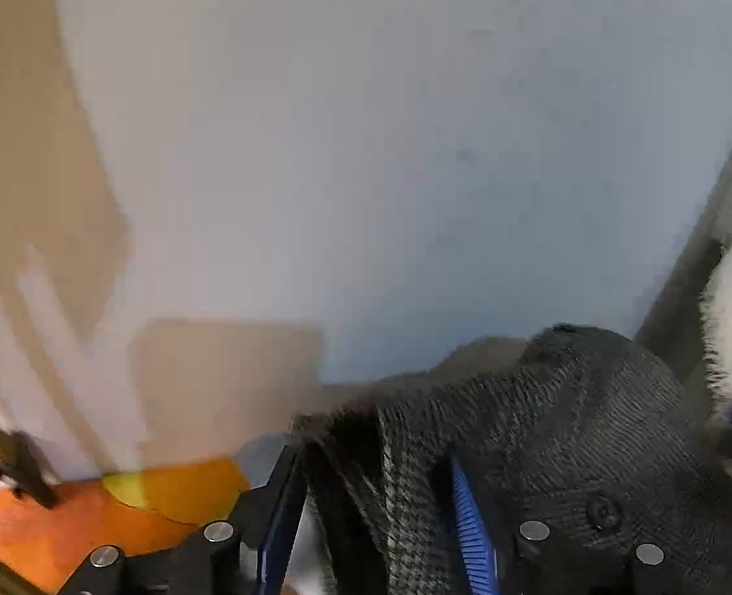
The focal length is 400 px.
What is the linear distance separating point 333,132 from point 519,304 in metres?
0.184

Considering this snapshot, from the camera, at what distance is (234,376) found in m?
0.208

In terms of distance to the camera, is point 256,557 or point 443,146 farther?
point 443,146

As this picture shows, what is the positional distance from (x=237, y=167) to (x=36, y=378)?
149 mm

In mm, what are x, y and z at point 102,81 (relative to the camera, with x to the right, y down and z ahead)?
(-97, -85, 108)

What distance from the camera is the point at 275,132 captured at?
0.491 feet

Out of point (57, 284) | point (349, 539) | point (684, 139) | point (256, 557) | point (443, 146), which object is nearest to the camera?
point (256, 557)

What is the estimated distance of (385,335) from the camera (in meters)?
0.236

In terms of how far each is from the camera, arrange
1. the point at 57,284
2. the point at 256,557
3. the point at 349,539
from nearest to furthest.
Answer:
the point at 256,557 → the point at 349,539 → the point at 57,284

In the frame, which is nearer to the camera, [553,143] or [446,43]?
[446,43]

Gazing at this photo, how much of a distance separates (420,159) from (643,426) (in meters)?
0.171

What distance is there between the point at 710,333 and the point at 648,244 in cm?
11.0

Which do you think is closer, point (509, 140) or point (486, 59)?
point (486, 59)

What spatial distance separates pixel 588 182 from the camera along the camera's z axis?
231mm

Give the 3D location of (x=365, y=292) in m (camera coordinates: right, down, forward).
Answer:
(-0.001, -0.003, 0.213)

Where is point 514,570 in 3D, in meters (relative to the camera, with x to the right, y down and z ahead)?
(0.030, 0.053, 0.061)

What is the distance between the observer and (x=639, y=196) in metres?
0.261

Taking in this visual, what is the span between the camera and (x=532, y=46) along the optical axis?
6.35 inches

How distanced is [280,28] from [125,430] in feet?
0.729

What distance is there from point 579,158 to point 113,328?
28.2 centimetres

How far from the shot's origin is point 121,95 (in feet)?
0.376

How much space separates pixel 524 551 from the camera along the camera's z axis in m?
0.064

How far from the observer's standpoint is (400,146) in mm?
174
